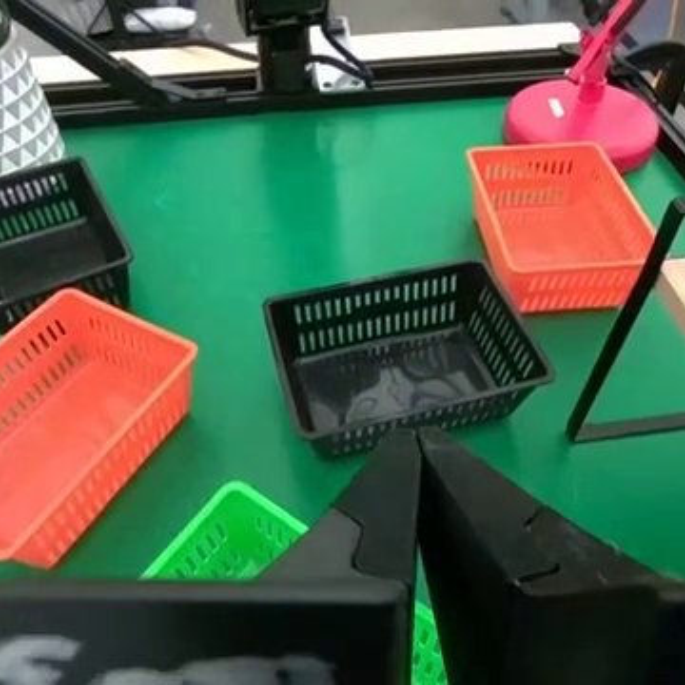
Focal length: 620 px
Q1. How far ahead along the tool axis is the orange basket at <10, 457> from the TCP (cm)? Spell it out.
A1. Twenty-three centimetres.

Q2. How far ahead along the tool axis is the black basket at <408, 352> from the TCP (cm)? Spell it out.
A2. Thirty centimetres.

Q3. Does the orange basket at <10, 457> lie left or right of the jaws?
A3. Left.

